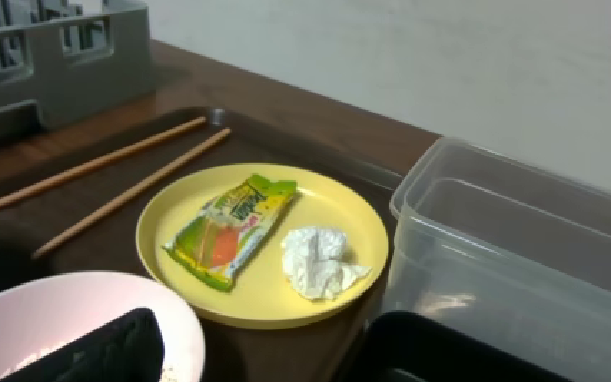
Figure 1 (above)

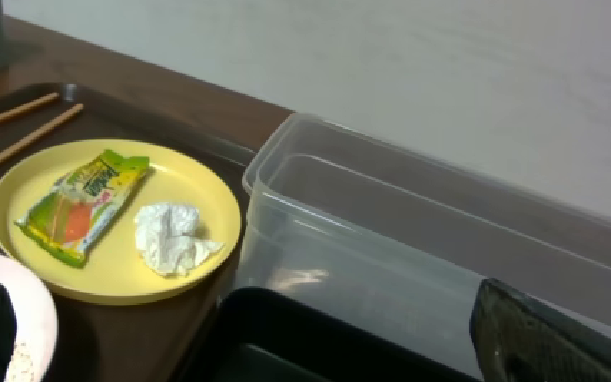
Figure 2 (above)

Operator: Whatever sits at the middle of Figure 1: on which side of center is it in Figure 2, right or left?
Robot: Left.
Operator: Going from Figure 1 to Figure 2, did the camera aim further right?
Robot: Yes.
